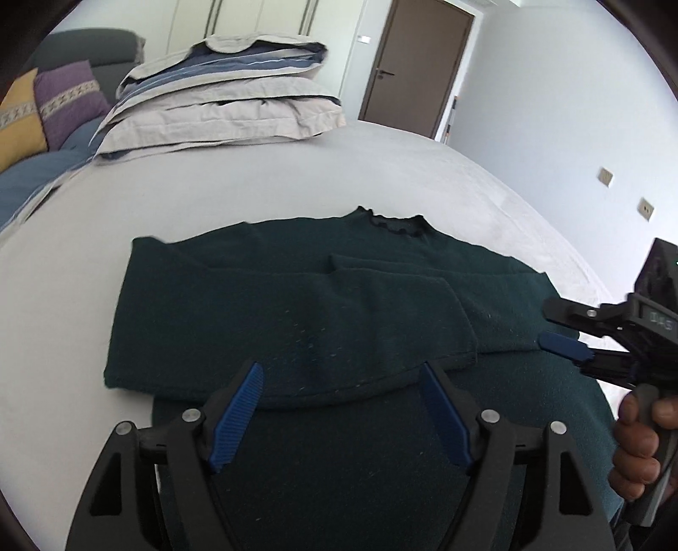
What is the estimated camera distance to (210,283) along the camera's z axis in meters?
0.19

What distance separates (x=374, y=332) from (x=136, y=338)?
18.1cm

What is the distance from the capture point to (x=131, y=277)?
17.6cm

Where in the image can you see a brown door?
[415,68]

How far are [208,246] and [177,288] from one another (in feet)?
0.19

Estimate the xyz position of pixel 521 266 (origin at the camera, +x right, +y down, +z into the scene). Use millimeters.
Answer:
(298, -41, 351)

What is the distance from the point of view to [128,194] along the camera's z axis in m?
0.30

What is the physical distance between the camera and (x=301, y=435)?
13.1cm

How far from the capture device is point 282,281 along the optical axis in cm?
21.0

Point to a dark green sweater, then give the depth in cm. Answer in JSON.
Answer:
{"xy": [297, 305], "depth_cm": 19.5}

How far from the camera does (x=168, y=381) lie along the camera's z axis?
0.430ft

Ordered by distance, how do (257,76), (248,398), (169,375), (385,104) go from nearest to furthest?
(248,398) → (169,375) → (257,76) → (385,104)

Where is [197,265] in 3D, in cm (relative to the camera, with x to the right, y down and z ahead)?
(-12.5, -2.3, 20.3)

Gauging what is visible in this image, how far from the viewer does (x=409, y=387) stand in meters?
0.17

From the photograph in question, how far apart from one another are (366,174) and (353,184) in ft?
0.25

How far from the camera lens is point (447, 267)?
0.952ft

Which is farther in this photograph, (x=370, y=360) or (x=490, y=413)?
(x=370, y=360)

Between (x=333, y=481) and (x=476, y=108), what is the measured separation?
2669 millimetres

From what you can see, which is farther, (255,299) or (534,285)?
(534,285)
